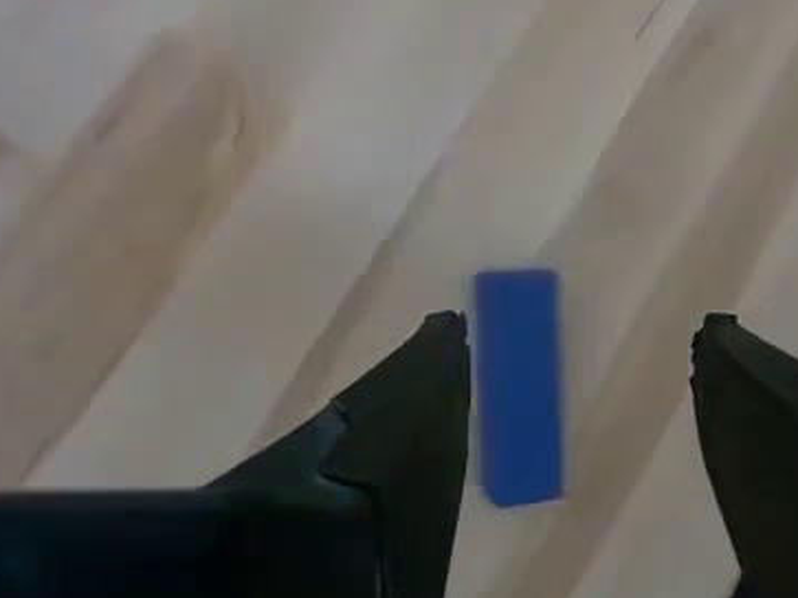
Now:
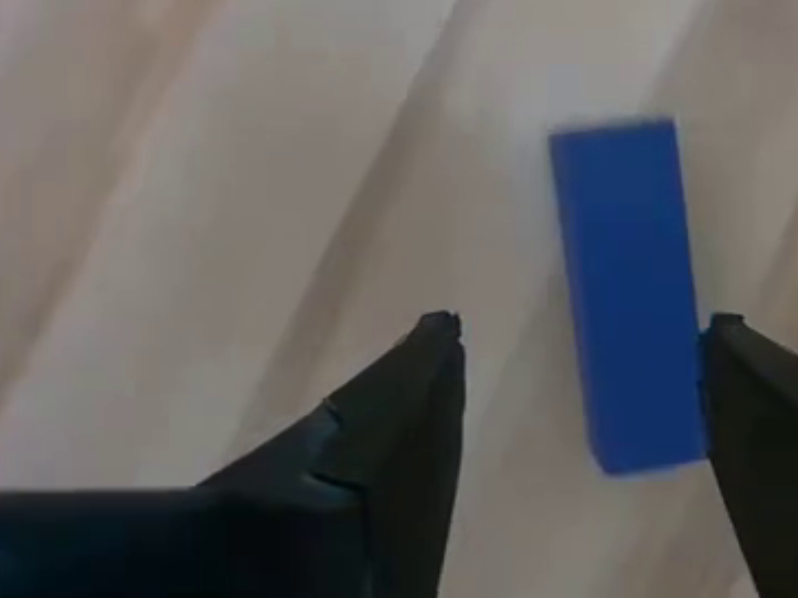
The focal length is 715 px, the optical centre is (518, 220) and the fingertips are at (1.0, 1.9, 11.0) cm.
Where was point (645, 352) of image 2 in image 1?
[527, 425]
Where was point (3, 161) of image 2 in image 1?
[89, 265]
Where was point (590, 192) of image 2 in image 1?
[500, 317]
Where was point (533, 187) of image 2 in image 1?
[461, 307]
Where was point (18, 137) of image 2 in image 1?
[103, 249]
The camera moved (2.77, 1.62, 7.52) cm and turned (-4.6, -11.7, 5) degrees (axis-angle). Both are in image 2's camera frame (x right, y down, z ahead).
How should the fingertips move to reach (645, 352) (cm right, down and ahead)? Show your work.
Match in image 1: (527, 425)
Lens distortion: small
Without the rotation = (527, 425) rotated by (4.6, 11.7, -5) degrees = (689, 361)
Shift in x = 689 − 645 = 44 px
Pixels from centre = 689 − 518 = 171 px
Depth = (focal length × move right − pixels from centre × move ahead) / shift = (715 × 2.77 − 171 × 7.52) / 44 = (1980.55 − 1285.92) / 44 = 694.63 / 44 = 15.8 cm
Right of the camera = (x − centre x) × depth / focal length = (645 − 518) × 15.8 / 715 = 2.8 cm
Down from the camera = (y − centre y) × depth / focal length = (352 − 220) × 15.8 / 715 = 2.9 cm
From the fingertips = (right, down, depth) − fingertips = (2.8, 2.9, 15.8) − (1.0, 1.9, 11.0) = (1.8, 1.0, 4.8) cm
Between the fingers? no
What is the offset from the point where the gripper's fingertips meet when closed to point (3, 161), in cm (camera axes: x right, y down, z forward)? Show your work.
Match in image 1: (89, 265)
Lens distortion: small
Without the rotation = (89, 265) rotated by (4.6, 11.7, -5) degrees = (272, 234)
Shift in x = 272 − 3 = 269 px
Pixels from centre = 272 − 518 = -246 px
Depth = (focal length × move right − pixels from centre × move ahead) / shift = (715 × 2.77 − (-246) × 7.52) / 269 = (1980.55 − (-1849.92)) / 269 = 3830.47 / 269 = 14.2 cm
Right of the camera ≈ -10.4 cm
Down from the camera ≈ -1.2 cm
From the fingertips = (right, down, depth) − fingertips = (-10.4, -1.2, 14.2) − (1.0, 1.9, 11.0) = (-11.4, -3.1, 3.2) cm
Between the fingers? no
